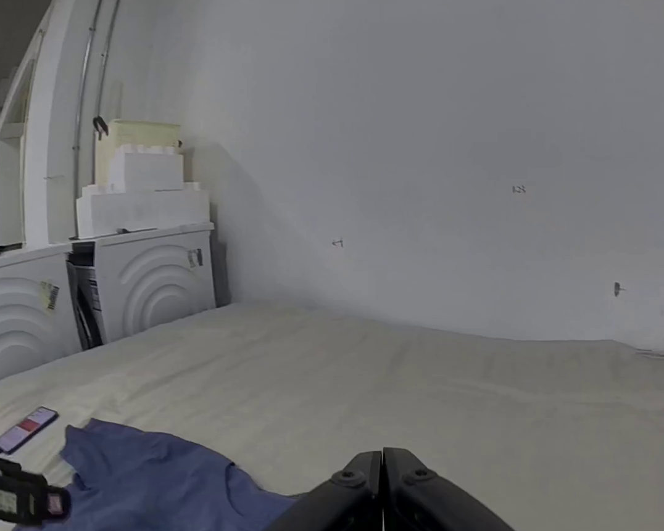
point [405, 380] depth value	0.729 metres
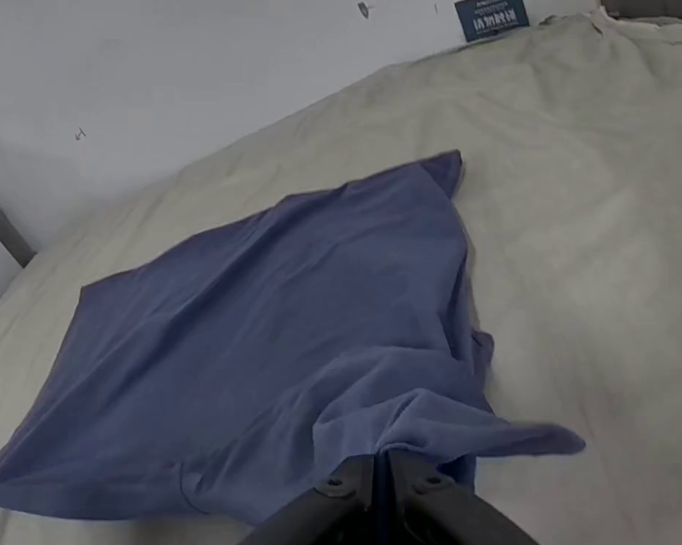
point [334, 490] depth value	0.083 metres
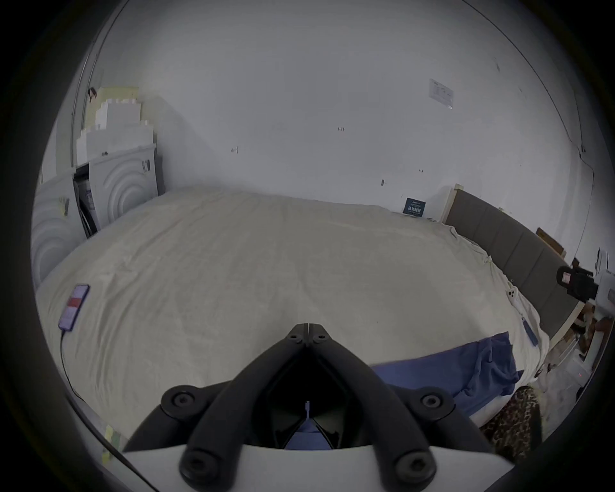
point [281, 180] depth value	1.104 metres
